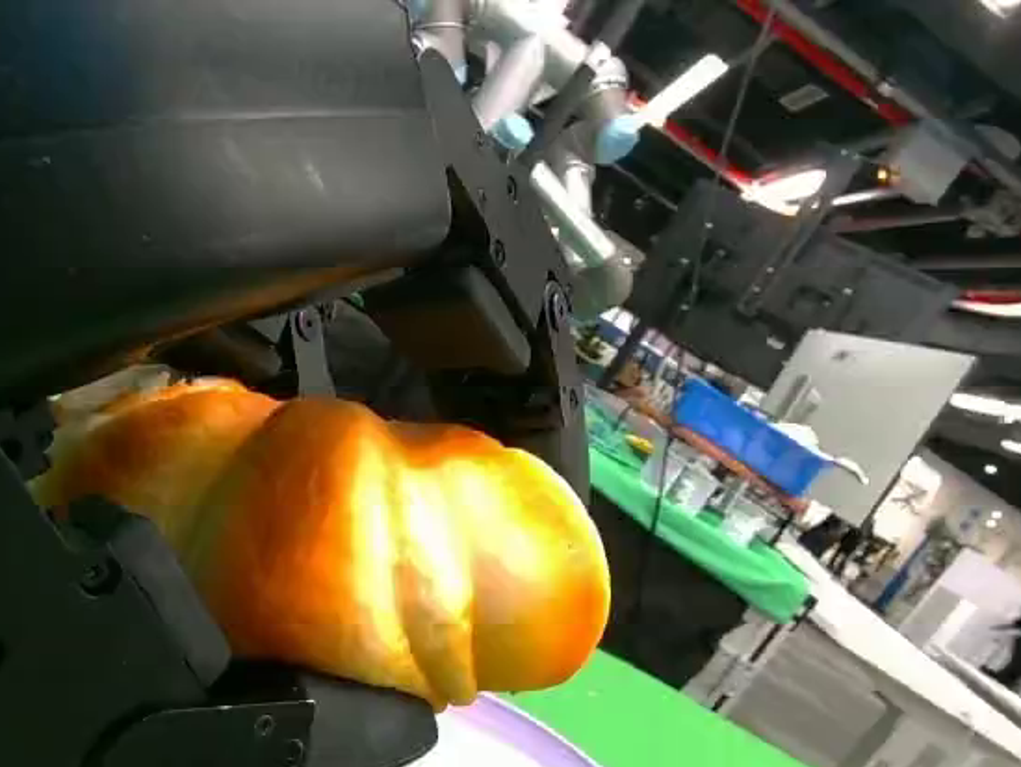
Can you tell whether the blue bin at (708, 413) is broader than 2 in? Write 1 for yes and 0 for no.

1

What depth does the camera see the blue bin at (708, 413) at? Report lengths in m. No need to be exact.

Roughly 1.09 m.

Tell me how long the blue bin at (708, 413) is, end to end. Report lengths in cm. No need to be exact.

Roughly 23 cm.

